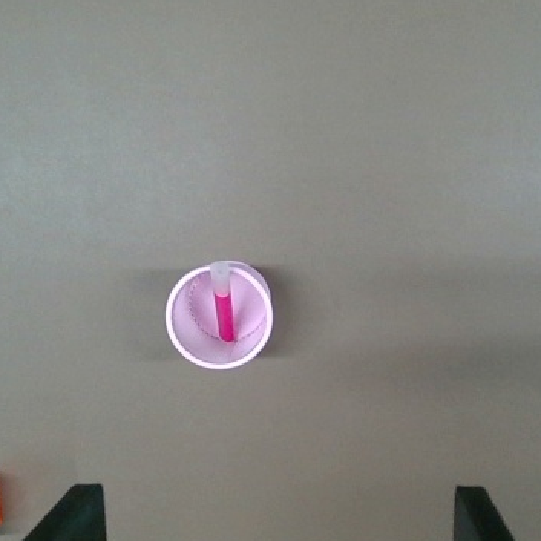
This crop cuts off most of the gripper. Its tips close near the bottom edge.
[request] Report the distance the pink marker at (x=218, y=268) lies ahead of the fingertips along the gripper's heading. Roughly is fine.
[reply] 32 cm
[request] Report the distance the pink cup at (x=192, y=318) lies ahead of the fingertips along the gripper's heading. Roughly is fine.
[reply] 41 cm
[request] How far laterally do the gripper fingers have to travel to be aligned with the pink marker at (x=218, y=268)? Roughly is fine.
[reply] left 7 cm
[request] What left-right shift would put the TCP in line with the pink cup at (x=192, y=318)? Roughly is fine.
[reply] left 11 cm
